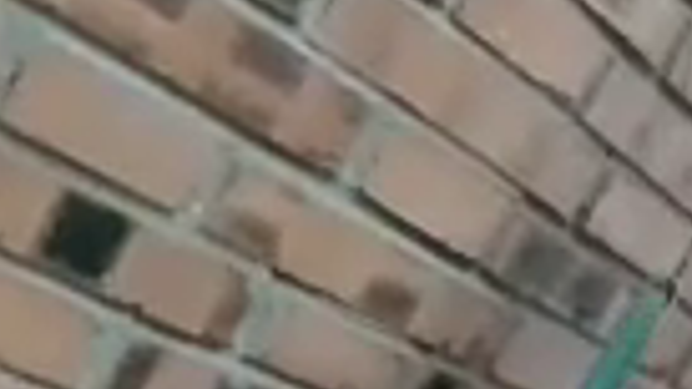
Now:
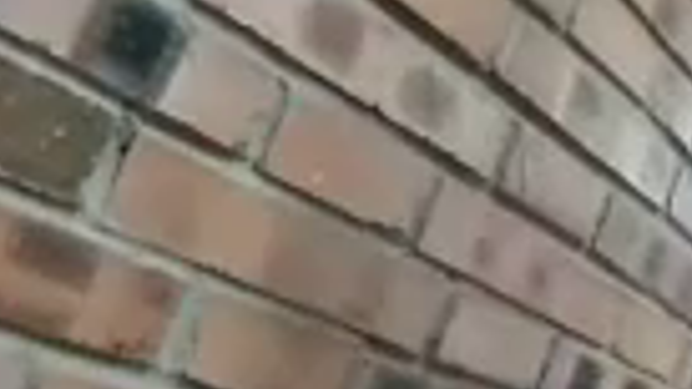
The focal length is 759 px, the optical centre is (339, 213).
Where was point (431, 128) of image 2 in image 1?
[611, 9]
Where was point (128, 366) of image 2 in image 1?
[316, 172]
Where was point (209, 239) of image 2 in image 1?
[402, 72]
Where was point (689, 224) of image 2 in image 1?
out of view
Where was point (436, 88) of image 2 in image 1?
out of view
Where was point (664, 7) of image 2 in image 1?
out of view
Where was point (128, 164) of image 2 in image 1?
out of view
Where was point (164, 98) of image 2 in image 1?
out of view
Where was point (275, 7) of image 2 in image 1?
out of view
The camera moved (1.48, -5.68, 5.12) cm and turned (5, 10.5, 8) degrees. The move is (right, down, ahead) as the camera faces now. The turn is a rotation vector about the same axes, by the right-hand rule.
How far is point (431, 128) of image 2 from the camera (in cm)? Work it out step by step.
Same point in image 1: (611, 9)
Lens distortion: too large to triangulate
Estimated depth ≈ 46.4 cm
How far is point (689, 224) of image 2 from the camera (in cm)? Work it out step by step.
Same point in image 1: out of view, so can't triangulate
Estimated depth ≈ 65.1 cm
